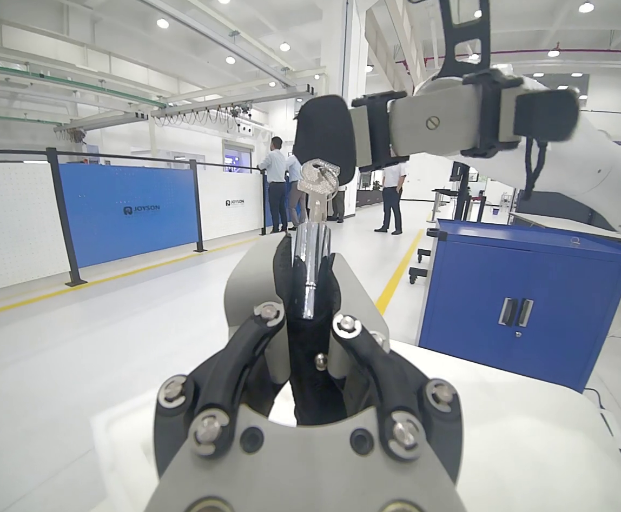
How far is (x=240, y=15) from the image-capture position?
4328mm

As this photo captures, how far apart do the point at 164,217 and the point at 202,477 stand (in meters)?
3.34

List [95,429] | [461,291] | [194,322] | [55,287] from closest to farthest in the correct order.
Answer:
[95,429] → [461,291] → [194,322] → [55,287]

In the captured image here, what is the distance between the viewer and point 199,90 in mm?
6178

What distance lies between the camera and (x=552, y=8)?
13.418ft

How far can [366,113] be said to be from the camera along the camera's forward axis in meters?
0.17

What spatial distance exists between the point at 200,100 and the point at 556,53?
8.19 m

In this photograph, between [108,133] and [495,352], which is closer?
[495,352]

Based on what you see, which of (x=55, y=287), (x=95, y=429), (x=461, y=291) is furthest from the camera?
(x=55, y=287)

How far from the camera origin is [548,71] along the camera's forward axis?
206.79 inches

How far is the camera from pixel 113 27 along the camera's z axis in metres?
4.28

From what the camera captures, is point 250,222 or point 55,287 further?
point 250,222

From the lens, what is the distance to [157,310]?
1.92 m

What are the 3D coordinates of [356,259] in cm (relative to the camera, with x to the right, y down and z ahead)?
(60.2, 4.3, 338.7)

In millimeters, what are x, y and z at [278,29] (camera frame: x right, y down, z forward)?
(-616, -4356, 4804)

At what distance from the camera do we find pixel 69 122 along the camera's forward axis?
17.962ft

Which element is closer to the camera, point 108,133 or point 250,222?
point 250,222

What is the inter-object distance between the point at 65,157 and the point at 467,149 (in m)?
3.09

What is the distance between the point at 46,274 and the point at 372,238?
4291 mm

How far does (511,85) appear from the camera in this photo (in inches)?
5.05

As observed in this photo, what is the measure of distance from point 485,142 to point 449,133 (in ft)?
0.08

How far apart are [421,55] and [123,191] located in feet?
22.05

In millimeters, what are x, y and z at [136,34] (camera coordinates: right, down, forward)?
(-3302, -4197, 4550)
